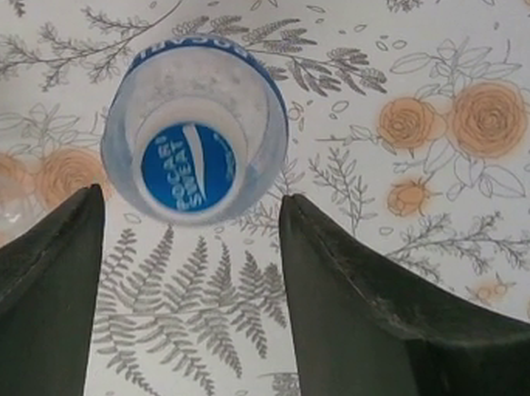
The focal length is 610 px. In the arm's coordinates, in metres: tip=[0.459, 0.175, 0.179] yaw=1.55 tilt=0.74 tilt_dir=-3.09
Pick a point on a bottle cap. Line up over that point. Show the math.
Bottle cap: at (189, 157)
Going straight down, the gripper lands at: (193, 194)
Error right in the picture: about -0.001 m
Error up in the picture: about 0.009 m
Picture right, in the arm's axes = (cos(yaw), sin(yaw)) = (cos(1.55), sin(1.55)) = (0.021, 1.000)
Picture up, in the arm's axes = (-sin(yaw), cos(yaw)) = (-1.000, 0.021)
Move = error right * picture right + error up * picture up = -0.001 * (0.021, 1.000) + 0.009 * (-1.000, 0.021) = (-0.009, -0.001) m
Target = tip + move = (0.459, 0.175) + (-0.009, -0.001) = (0.450, 0.174) m
Distance to move = sqrt((-0.009)^2 + (-0.001)^2) = 0.009 m
Lined up already (within 0.02 m)? 0.009 < 0.02, so yes
